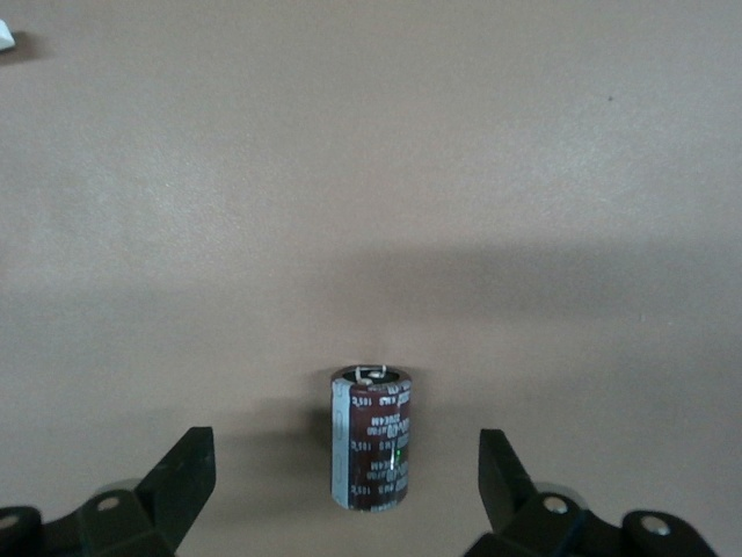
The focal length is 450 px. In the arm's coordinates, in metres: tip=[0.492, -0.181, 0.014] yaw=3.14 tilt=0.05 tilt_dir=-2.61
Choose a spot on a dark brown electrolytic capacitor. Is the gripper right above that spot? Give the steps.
Dark brown electrolytic capacitor: pixel (372, 439)
Going straight down, the gripper lands at: (346, 453)
Error right in the picture ≈ 0.010 m
Error up in the picture ≈ 0.008 m
Picture right, in the arm's axes = (cos(yaw), sin(yaw)) = (cos(3.14), sin(3.14)) = (-1.000, 0.002)
Picture up, in the arm's axes = (-sin(yaw), cos(yaw)) = (-0.002, -1.000)
Move = error right * picture right + error up * picture up = 0.010 * (-1.000, 0.002) + 0.008 * (-0.002, -1.000) = (-0.010, -0.008) m
New position = tip + move = (0.492, -0.181) + (-0.010, -0.008) = (0.482, -0.189) m
Length of the move = sqrt((-0.010)^2 + (-0.008)^2) = 0.013 m
Lined up (within 0.02 m)? 0.013 < 0.02, so yes
